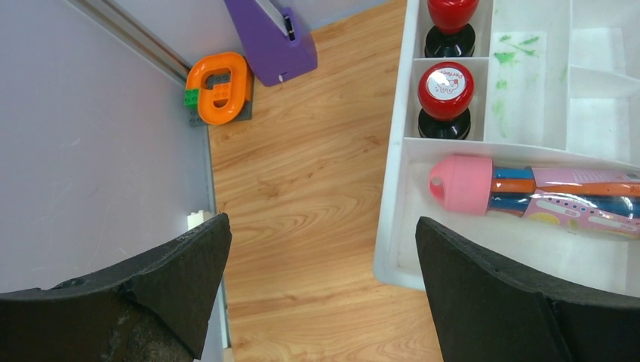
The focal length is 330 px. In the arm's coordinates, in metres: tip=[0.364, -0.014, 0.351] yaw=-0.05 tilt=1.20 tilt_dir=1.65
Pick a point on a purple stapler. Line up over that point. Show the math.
Purple stapler: pixel (276, 39)
Spot straight below the gripper: (398, 260)
Offset right in the picture ~ -0.154 m
Offset up in the picture ~ 0.325 m
Picture right, in the arm's axes = (cos(yaw), sin(yaw)) = (cos(-0.05), sin(-0.05)) = (0.999, -0.050)
Picture up, in the arm's axes = (-sin(yaw), cos(yaw)) = (0.050, 0.999)
Move = offset right * picture right + offset up * picture up = -0.154 * (0.999, -0.050) + 0.325 * (0.050, 0.999) = (-0.138, 0.332) m
New position = tip + move = (0.364, -0.014) + (-0.138, 0.332) = (0.226, 0.318) m
Length of the move = sqrt((-0.138)**2 + 0.332**2) = 0.360 m
Already lined up (within 0.02 m)? 0.360 >= 0.02, so no
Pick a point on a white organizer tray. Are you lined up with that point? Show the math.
White organizer tray: pixel (552, 65)
Spot straight below the gripper: (398, 260)
Offset right in the picture ~ 0.147 m
Offset up in the picture ~ 0.136 m
Picture right, in the arm's axes = (cos(yaw), sin(yaw)) = (cos(-0.05), sin(-0.05)) = (0.999, -0.050)
Picture up, in the arm's axes = (-sin(yaw), cos(yaw)) = (0.050, 0.999)
Move = offset right * picture right + offset up * picture up = 0.147 * (0.999, -0.050) + 0.136 * (0.050, 0.999) = (0.154, 0.129) m
New position = tip + move = (0.364, -0.014) + (0.154, 0.129) = (0.518, 0.115) m
Length of the move = sqrt(0.154**2 + 0.129**2) = 0.201 m
Lined up (within 0.02 m)? 0.201 >= 0.02, so no
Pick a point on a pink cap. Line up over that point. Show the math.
Pink cap: pixel (460, 176)
Spot straight below the gripper: (398, 260)
Offset right in the picture ~ 0.069 m
Offset up in the picture ~ 0.042 m
Picture right, in the arm's axes = (cos(yaw), sin(yaw)) = (cos(-0.05), sin(-0.05)) = (0.999, -0.050)
Picture up, in the arm's axes = (-sin(yaw), cos(yaw)) = (0.050, 0.999)
Move = offset right * picture right + offset up * picture up = 0.069 * (0.999, -0.050) + 0.042 * (0.050, 0.999) = (0.071, 0.039) m
New position = tip + move = (0.364, -0.014) + (0.071, 0.039) = (0.435, 0.025) m
Length of the move = sqrt(0.071**2 + 0.039**2) = 0.081 m
Already lined up (within 0.02 m)? 0.081 >= 0.02, so no
